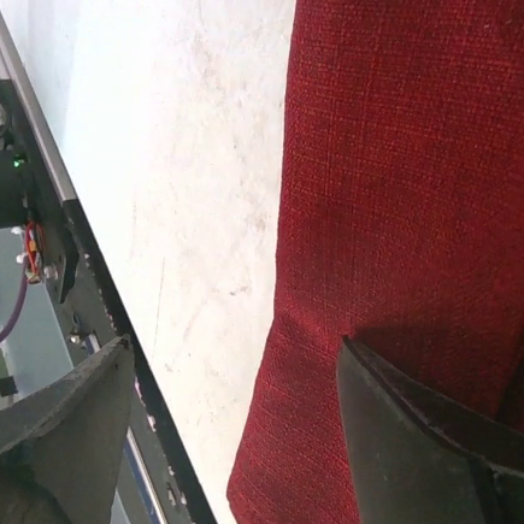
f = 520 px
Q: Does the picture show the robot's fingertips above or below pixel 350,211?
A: In the picture, the robot's fingertips are below pixel 350,211.
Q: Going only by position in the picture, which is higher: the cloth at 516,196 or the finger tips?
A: In the picture, the cloth at 516,196 appears higher than the finger tips.
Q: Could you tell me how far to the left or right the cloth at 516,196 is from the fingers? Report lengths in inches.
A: Centering the tool tip on the cloth at 516,196 calls for a sideways translation of 2.1 in right.
